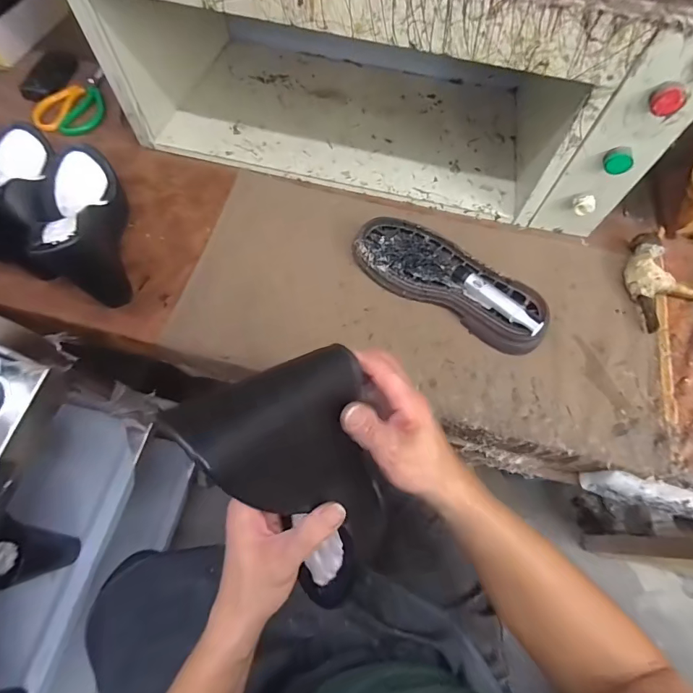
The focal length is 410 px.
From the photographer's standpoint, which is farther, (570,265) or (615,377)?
(570,265)

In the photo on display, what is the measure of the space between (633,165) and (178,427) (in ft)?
1.75

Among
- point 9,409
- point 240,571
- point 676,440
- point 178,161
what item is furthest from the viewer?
point 178,161

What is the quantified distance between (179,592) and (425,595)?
340 millimetres

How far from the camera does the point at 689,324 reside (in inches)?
20.04

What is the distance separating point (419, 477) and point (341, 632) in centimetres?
29.8

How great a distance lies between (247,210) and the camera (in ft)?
1.76

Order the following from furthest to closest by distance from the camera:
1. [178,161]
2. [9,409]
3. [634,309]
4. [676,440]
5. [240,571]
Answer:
[178,161], [634,309], [676,440], [9,409], [240,571]

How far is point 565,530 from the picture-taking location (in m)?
1.05

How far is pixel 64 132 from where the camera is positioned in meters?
0.60

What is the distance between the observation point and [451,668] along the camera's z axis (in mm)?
466

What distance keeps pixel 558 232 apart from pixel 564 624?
0.46 meters

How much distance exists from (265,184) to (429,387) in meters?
0.35

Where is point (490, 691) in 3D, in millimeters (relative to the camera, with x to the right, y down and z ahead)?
(154, 361, 474)

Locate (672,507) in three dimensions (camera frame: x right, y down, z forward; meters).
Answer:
(0.353, 0.169, 0.457)

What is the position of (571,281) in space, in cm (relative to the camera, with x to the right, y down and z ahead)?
(30.2, -9.2, 53.3)

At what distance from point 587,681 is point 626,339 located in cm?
35.3

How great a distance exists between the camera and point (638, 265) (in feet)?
1.69

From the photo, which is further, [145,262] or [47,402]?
[145,262]

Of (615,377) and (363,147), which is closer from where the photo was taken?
(615,377)

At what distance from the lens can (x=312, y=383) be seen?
12.15 inches

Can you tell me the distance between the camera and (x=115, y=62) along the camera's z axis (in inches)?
18.70

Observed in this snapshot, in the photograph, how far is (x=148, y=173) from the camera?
0.57 m
